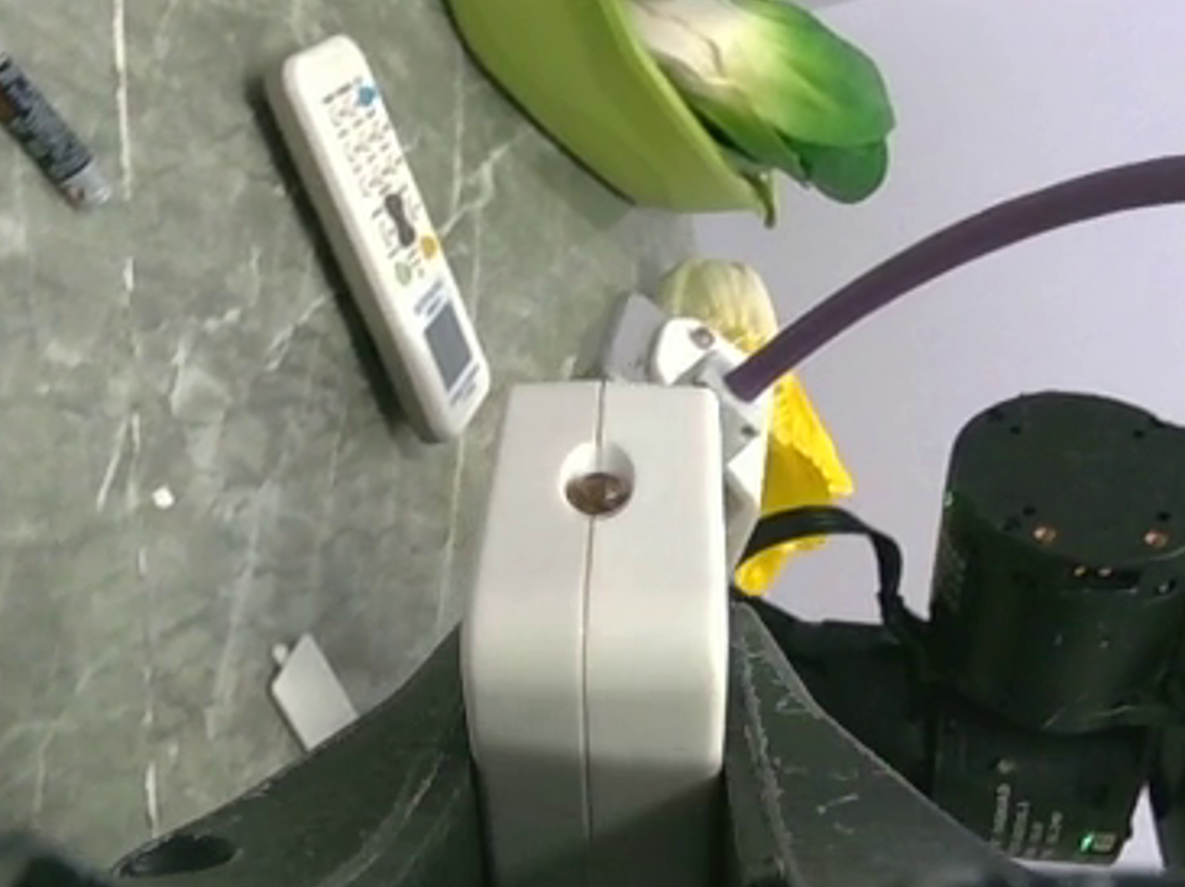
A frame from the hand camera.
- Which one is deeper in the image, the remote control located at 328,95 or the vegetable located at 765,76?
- The vegetable.
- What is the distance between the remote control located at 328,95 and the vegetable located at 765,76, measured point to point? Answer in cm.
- 27.9 centimeters.
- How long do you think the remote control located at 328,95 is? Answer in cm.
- 12.9 centimeters.
